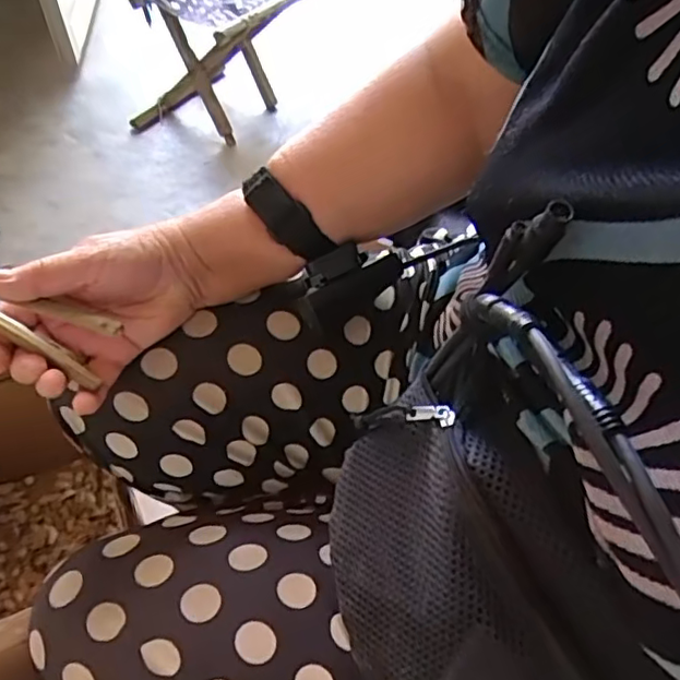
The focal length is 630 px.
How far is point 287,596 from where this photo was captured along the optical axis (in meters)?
0.36

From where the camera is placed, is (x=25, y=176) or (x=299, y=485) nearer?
(x=299, y=485)

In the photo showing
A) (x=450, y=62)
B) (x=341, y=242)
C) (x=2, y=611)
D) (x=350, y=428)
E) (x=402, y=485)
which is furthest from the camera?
(x=2, y=611)

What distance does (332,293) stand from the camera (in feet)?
1.34

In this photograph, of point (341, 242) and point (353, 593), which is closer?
point (353, 593)

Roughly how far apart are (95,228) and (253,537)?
102.0cm

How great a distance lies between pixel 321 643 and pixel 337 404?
157 millimetres

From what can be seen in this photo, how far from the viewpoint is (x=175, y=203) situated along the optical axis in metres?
1.28

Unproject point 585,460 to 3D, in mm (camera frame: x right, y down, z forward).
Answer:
(85, 42, 227)

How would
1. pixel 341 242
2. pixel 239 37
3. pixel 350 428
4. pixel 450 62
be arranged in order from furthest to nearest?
1. pixel 239 37
2. pixel 350 428
3. pixel 341 242
4. pixel 450 62

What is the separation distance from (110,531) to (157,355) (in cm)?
44.6

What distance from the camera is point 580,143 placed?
0.770 ft

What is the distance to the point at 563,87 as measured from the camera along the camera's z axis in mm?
241

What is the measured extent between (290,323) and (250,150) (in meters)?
1.11

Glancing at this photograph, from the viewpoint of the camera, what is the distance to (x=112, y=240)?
15.04 inches

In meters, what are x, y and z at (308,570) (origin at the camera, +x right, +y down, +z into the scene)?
(-0.019, 0.136, 0.373)

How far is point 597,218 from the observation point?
218 mm

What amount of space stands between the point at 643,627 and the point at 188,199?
1.16 m

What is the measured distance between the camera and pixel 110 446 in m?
0.43

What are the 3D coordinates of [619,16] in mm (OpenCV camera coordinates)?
(93, -108, 221)

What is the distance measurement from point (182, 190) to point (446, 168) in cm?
103.1

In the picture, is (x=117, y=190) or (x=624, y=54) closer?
(x=624, y=54)

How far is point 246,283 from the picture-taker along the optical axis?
1.380 feet
